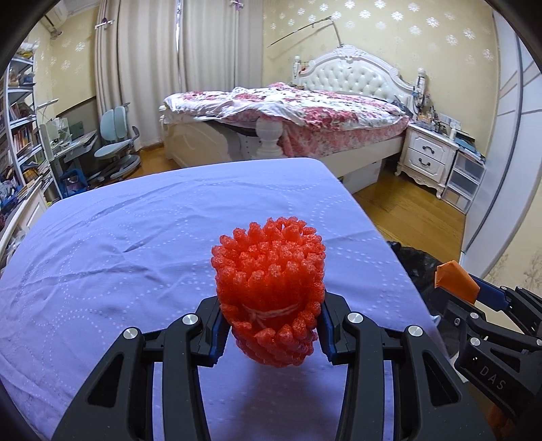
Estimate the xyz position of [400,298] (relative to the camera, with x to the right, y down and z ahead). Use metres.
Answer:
(0.127, 0.069, 0.170)

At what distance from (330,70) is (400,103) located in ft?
3.61

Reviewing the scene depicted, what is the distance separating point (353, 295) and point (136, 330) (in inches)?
6.90

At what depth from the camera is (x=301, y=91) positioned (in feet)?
5.79

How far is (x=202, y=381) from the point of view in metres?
0.12

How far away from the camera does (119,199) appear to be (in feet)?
1.05

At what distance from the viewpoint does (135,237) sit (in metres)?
0.24

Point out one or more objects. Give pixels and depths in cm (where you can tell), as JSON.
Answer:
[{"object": "red foam net sleeve", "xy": [269, 292]}, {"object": "purple tablecloth", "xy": [136, 237], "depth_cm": 24.2}]

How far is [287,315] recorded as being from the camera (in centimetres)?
7.6

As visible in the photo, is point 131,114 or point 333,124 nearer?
point 333,124

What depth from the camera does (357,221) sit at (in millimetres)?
261

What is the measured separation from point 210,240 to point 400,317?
221mm

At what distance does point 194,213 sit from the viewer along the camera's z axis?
28.1 cm

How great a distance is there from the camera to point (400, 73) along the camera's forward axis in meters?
1.45

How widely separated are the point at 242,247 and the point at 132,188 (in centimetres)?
39.2

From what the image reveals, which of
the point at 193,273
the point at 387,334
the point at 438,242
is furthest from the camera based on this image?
the point at 438,242

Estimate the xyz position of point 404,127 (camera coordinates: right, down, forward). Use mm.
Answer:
(1165, -892, 1408)

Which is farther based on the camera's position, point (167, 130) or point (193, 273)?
point (167, 130)
